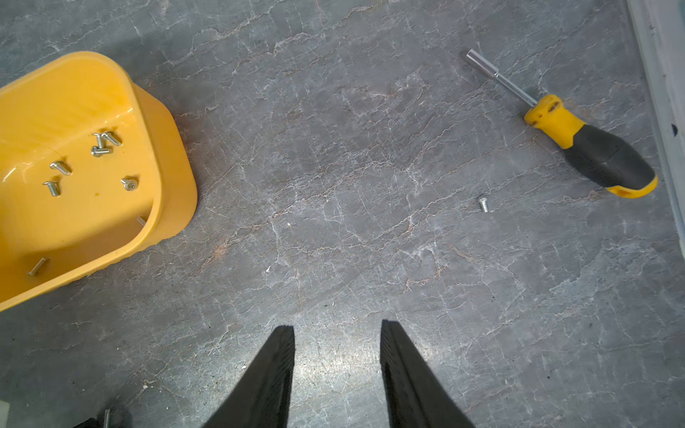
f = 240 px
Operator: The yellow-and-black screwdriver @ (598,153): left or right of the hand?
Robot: It's right for the yellow-and-black screwdriver @ (598,153).
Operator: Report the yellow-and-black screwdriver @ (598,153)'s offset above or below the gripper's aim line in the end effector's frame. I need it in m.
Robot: Move 0.036 metres up.
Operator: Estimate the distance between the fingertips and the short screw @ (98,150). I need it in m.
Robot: Looks like 0.320 metres.
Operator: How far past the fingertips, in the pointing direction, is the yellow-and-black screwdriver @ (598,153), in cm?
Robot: Looks like 13.5 centimetres.
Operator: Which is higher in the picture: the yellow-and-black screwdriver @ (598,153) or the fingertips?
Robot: In the picture, the yellow-and-black screwdriver @ (598,153) appears higher than the fingertips.
